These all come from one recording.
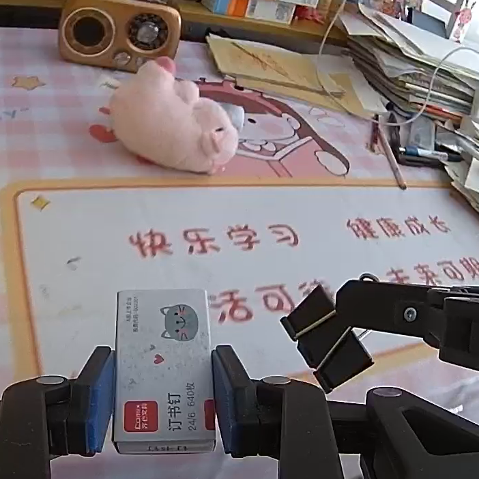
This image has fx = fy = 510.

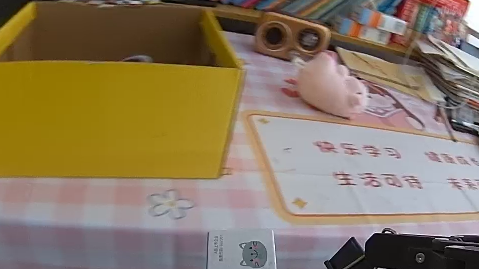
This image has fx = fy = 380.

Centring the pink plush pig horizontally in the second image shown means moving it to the left.
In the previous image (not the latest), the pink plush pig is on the left.
